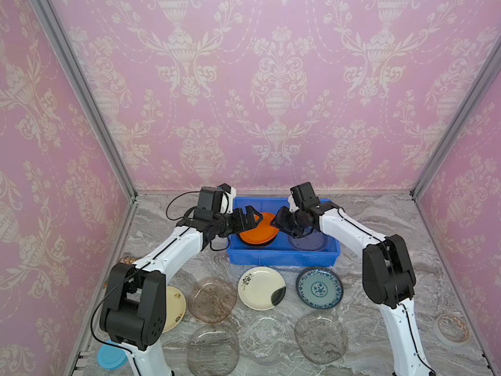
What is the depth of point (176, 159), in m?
1.15
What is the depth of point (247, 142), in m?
1.08
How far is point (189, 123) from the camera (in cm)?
102.8
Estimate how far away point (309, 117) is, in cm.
100.9
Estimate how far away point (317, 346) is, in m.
0.85
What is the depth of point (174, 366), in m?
0.82
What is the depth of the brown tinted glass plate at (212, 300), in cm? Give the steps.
Real size ≈ 15.9 cm
Edge pixels: (195, 283), (229, 317)
Size in the image = √((229 - 195)² + (317 - 283)²) = 48 px
Focal length ≈ 300 px
Depth = focal length · real size / size in the image = 300 · 15.9 / 48 = 99.4 cm
